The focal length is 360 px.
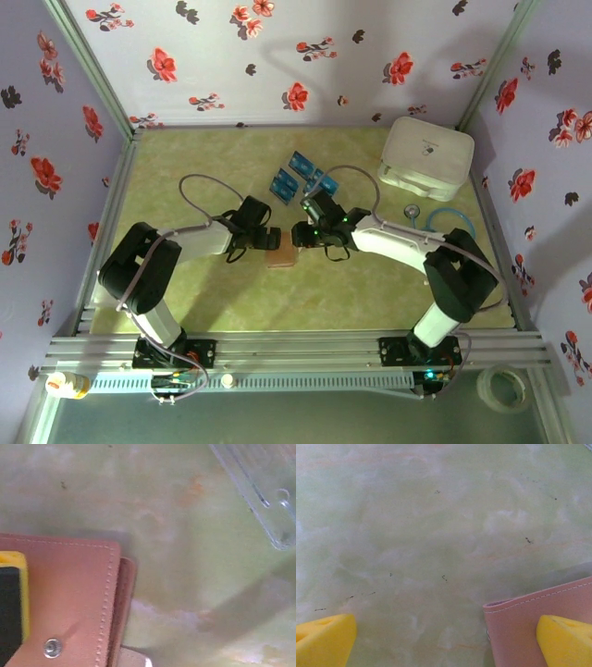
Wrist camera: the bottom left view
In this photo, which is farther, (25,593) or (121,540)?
(121,540)

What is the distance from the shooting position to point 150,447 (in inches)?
6.70

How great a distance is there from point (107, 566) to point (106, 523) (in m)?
0.022

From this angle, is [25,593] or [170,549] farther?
[170,549]

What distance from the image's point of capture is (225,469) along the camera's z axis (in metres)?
0.160

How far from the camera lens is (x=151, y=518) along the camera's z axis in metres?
0.167

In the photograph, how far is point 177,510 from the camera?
0.164 meters

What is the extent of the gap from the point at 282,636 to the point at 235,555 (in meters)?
0.038

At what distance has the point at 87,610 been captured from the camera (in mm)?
164

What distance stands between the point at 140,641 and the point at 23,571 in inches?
2.46

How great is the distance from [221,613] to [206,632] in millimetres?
11

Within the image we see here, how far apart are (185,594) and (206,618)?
0.014 meters

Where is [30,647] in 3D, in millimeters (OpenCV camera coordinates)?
(-58, 45, 169)

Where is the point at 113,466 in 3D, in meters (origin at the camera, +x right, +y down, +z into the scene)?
(-0.017, -0.043, 0.174)

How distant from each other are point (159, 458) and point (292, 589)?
0.082m

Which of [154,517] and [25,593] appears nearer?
[25,593]

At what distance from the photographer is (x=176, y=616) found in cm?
15.9

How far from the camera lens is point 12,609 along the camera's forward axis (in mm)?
134

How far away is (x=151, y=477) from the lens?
16.9 centimetres

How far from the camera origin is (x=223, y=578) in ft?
0.511

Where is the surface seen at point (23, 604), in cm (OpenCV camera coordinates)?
(-5.1, 2.0, 14.1)
